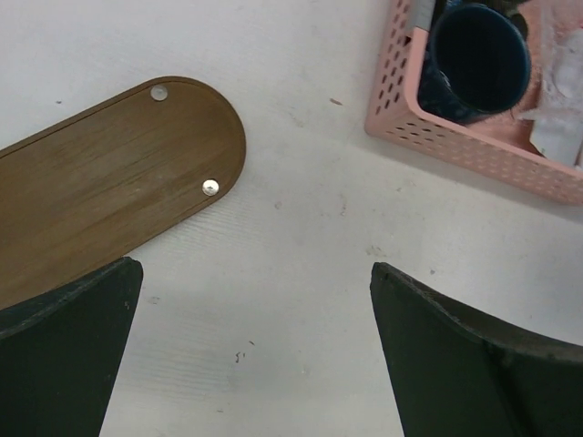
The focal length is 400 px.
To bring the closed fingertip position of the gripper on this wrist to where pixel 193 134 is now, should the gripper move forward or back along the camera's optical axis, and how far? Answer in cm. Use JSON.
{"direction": "forward", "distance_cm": 14.2}

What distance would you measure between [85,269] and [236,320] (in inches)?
4.85

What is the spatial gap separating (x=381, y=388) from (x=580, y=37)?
0.410 metres

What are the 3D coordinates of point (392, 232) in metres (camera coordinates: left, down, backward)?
(-0.093, 0.013, -0.374)

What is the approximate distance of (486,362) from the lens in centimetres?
7.2

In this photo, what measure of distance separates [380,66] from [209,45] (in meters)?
0.155

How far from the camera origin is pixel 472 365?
0.077 meters

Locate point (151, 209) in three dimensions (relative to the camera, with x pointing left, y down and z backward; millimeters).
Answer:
(101, -6, -279)

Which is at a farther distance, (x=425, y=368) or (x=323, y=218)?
(x=323, y=218)

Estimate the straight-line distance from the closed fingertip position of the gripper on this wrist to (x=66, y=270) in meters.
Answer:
0.179

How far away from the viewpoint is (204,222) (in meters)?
0.316

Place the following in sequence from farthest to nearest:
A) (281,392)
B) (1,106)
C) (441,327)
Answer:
(281,392)
(1,106)
(441,327)

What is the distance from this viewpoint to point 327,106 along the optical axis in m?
0.358

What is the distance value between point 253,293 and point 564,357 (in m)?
0.276

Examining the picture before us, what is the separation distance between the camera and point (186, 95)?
0.290 m

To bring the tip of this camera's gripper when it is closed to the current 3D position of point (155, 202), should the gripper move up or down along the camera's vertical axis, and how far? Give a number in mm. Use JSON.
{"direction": "up", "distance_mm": 30}

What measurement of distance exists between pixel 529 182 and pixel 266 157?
0.261 meters

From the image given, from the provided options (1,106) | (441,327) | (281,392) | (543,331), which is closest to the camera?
(441,327)

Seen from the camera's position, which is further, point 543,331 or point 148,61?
point 543,331

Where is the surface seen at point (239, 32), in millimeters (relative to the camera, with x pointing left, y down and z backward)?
(45, -159, -334)

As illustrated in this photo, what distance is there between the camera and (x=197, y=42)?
322 mm

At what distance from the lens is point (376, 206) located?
1.214 ft

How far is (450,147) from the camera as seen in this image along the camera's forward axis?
35.1cm

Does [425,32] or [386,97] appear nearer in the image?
[425,32]

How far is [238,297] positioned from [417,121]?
0.651 ft

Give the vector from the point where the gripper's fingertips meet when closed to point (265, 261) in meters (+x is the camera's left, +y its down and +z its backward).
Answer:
(0.008, 0.018, -0.183)

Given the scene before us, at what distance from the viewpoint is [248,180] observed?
0.330 meters
